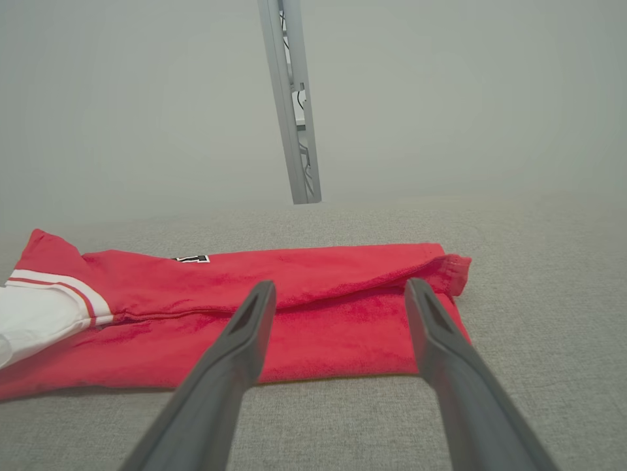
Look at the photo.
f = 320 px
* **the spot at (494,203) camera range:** 40 cm
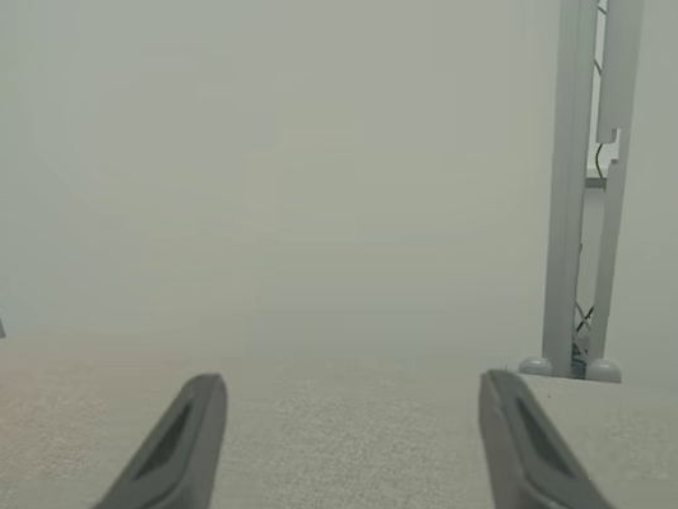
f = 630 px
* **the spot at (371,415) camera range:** 39 cm
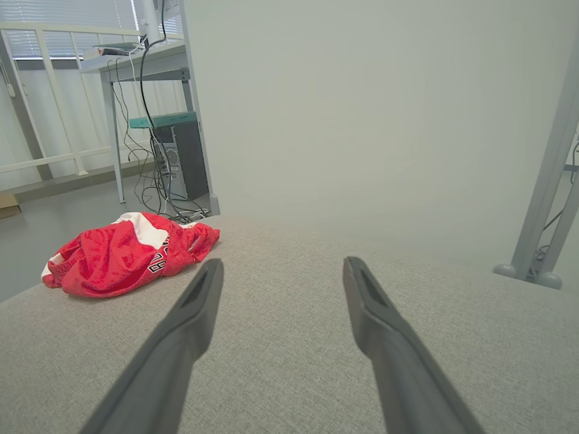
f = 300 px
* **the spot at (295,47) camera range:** 75 cm
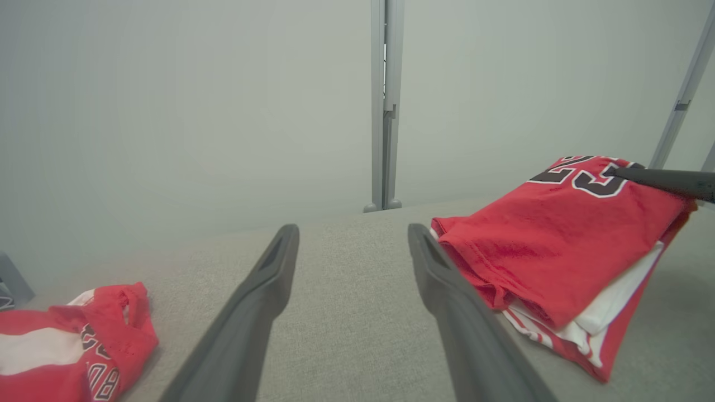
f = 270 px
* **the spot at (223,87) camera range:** 57 cm
